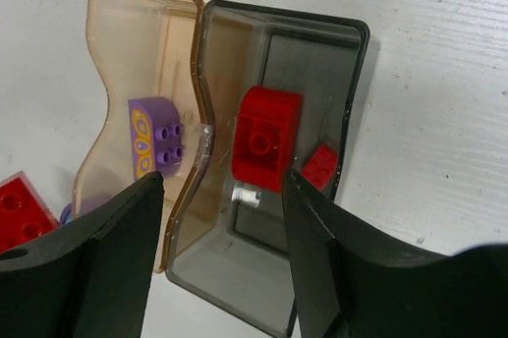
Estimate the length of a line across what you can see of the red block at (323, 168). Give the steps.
Physical size ≈ 1.6 cm
Opposite edges: (310, 158), (332, 175)
Size in the image = √((332 − 310)² + (175 − 158)²) = 28 px
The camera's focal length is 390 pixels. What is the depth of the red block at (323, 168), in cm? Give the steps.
Distance from the camera = focal length × physical size ÷ size in the image = 390 × 1.6 ÷ 28 = 22.3 cm
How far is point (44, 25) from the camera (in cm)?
34.0
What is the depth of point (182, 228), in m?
0.227
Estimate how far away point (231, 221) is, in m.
0.274
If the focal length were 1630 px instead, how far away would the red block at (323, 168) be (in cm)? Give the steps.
Distance from the camera = focal length × physical size ÷ size in the image = 1630 × 1.6 ÷ 28 = 93.1 cm
